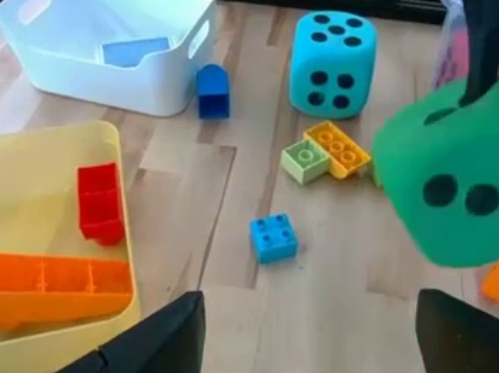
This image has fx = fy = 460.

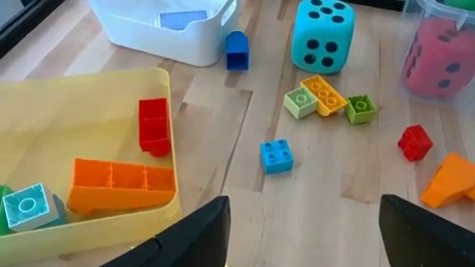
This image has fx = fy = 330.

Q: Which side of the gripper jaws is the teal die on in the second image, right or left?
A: Right
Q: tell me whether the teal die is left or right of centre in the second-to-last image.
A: Right
